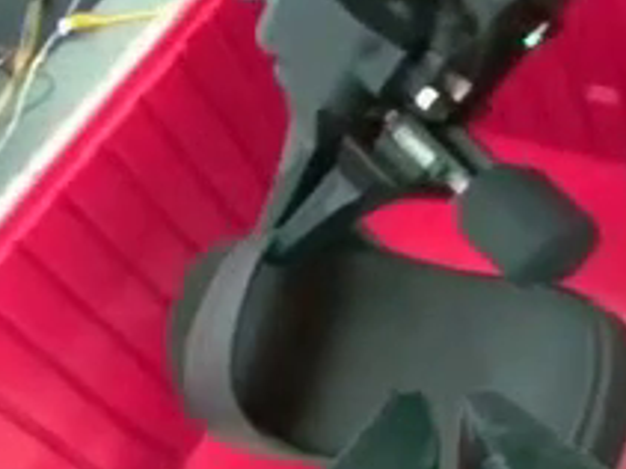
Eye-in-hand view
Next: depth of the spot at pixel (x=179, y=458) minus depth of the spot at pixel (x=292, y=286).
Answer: 172 mm
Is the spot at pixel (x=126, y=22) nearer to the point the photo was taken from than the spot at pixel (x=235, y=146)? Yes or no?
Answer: no
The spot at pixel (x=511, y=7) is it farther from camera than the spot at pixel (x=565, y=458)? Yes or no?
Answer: yes
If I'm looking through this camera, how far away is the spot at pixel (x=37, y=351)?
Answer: 507 mm
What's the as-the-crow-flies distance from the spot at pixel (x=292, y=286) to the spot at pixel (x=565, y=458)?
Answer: 343 mm
